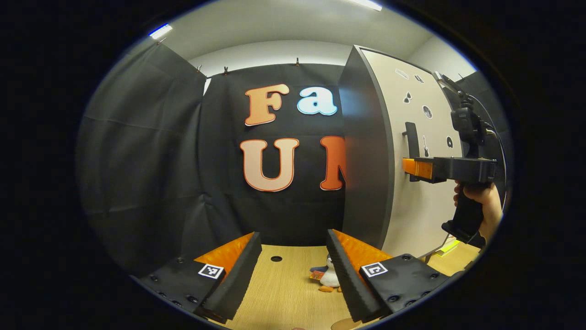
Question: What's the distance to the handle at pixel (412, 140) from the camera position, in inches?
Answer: Estimated at 8.7 in.

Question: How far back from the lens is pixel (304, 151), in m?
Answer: The depth is 0.750 m.

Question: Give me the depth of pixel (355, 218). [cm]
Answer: 45.9 cm or so.

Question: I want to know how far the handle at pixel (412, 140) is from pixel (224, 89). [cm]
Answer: approx 104.7 cm

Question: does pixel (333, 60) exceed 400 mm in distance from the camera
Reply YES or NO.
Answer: YES

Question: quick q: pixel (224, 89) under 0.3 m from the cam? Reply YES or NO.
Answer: NO

